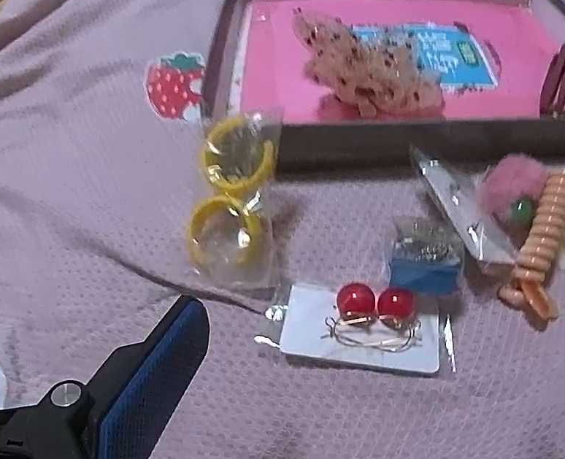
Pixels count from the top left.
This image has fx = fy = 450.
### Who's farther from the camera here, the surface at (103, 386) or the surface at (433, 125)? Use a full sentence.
Between the surface at (103, 386) and the surface at (433, 125), the more distant from the lens is the surface at (433, 125).

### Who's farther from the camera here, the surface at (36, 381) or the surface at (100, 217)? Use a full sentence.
Between the surface at (36, 381) and the surface at (100, 217), the more distant from the lens is the surface at (100, 217).

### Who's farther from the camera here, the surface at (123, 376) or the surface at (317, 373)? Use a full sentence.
Between the surface at (123, 376) and the surface at (317, 373), the more distant from the lens is the surface at (317, 373).

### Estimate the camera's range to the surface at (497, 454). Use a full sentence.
Seen from the camera, the surface at (497, 454) lies at a depth of 6.3 in.

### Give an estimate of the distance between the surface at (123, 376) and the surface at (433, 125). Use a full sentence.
distance from the surface at (123, 376) to the surface at (433, 125) is roughly 8.0 in

